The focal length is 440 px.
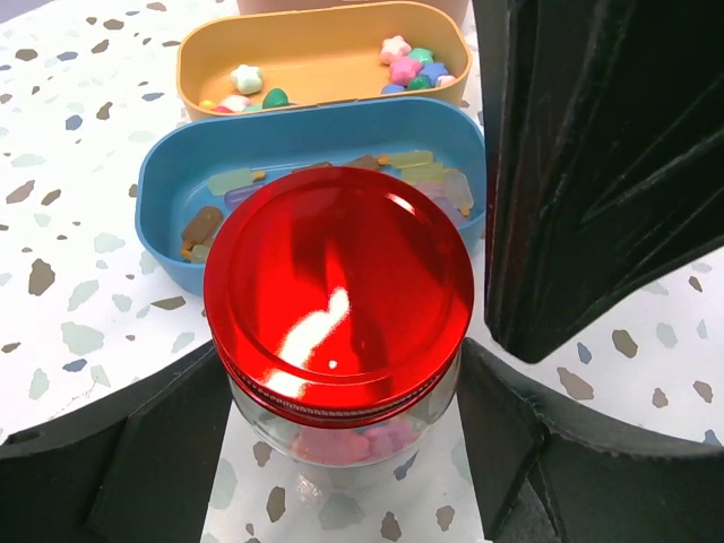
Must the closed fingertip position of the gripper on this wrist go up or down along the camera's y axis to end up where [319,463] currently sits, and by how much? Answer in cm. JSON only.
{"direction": "down", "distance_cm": 2.3}

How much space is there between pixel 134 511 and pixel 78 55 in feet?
1.296

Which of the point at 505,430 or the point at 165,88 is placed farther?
the point at 165,88

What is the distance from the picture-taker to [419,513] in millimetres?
193

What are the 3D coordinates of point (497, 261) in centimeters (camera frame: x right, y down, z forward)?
(2.7, -0.3, 9.5)

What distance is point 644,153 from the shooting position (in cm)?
7.1

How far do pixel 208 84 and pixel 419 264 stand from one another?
0.283 metres

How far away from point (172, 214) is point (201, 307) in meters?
0.061

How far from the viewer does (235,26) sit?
0.311 meters

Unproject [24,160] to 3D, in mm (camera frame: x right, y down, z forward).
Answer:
(-232, -77, 293)

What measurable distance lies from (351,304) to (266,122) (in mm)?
198

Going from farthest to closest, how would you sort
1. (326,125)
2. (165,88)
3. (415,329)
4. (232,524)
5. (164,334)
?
(165,88), (326,125), (164,334), (232,524), (415,329)

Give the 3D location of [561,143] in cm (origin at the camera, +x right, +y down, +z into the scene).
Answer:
(3.0, -2.0, 6.7)

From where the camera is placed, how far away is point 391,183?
112 mm

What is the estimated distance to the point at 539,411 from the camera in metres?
0.085

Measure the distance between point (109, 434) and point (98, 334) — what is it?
18.7cm

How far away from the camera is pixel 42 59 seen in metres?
0.346

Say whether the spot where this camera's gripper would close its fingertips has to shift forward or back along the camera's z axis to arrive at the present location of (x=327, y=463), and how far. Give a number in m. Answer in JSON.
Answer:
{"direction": "back", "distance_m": 0.039}

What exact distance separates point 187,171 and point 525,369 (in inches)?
8.85

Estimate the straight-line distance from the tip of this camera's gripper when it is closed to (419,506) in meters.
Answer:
0.096

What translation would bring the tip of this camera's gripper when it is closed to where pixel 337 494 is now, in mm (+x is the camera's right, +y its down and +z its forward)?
(-6, 74, 48)

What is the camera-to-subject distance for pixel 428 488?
198mm

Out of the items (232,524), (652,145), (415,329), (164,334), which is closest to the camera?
(652,145)

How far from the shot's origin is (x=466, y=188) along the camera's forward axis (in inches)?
10.67

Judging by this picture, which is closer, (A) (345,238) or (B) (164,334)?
(A) (345,238)

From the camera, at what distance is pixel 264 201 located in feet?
0.356

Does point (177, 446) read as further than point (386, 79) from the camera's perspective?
No
